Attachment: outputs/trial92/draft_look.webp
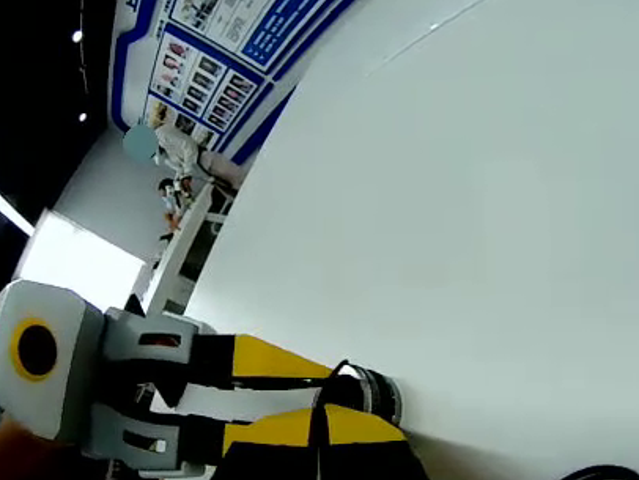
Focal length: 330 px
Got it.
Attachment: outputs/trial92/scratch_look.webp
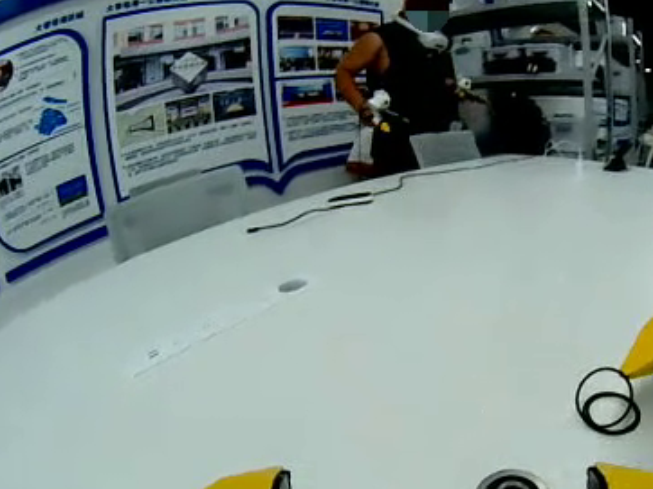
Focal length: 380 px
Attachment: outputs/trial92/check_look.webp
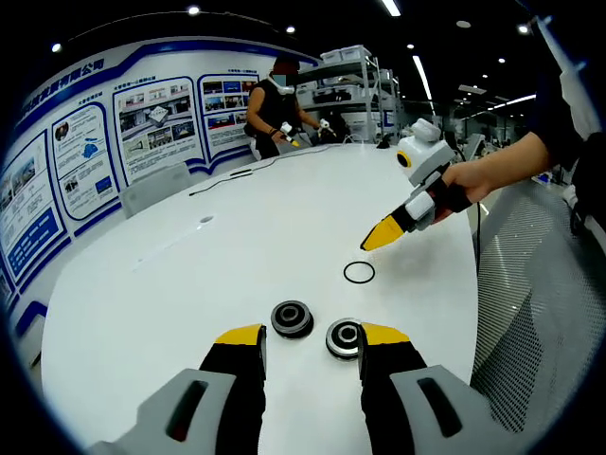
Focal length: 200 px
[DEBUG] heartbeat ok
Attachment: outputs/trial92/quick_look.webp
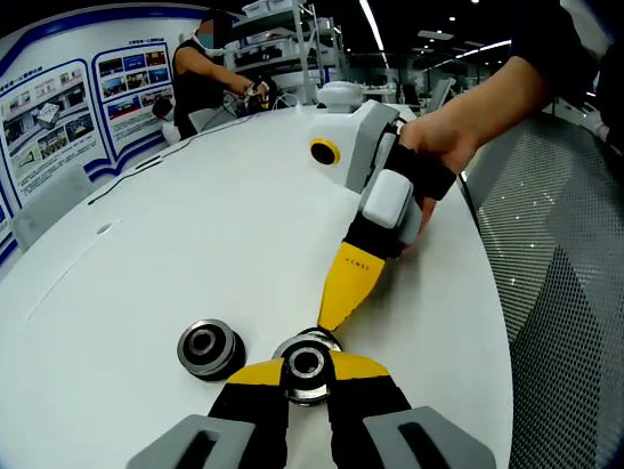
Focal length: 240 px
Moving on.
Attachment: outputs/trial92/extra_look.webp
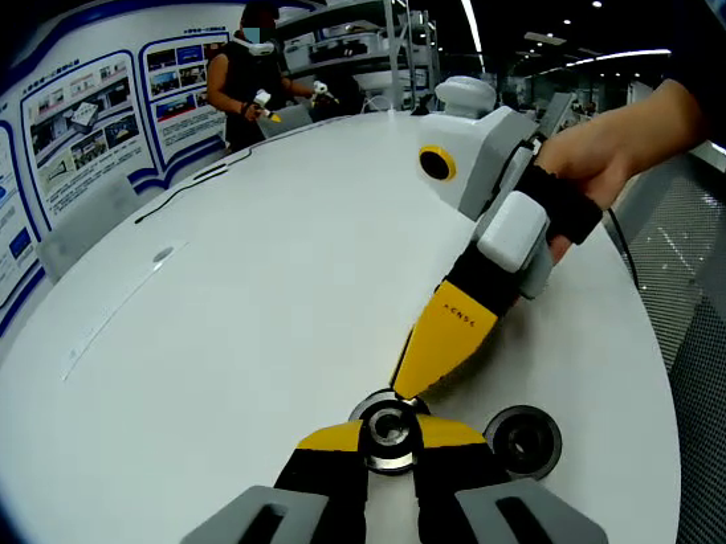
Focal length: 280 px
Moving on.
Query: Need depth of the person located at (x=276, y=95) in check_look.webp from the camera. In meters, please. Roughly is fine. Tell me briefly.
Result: Estimated at 1.3 m.
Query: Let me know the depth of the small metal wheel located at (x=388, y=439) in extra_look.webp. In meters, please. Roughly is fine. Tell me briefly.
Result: Estimated at 0.1 m.
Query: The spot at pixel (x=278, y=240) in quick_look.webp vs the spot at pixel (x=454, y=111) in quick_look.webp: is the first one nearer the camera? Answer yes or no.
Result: no
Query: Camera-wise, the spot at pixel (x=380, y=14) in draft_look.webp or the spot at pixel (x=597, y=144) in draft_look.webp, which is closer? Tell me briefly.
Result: That's the spot at pixel (x=597, y=144) in draft_look.webp.
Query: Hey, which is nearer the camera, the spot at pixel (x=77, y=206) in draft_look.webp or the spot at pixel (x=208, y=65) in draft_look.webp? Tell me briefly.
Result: Should be the spot at pixel (x=208, y=65) in draft_look.webp.
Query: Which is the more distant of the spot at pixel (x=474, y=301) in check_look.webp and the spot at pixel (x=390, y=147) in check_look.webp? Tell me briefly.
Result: The spot at pixel (x=390, y=147) in check_look.webp.
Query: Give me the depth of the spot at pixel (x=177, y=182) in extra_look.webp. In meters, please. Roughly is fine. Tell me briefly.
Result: It's roughly 1.8 m from the lens.
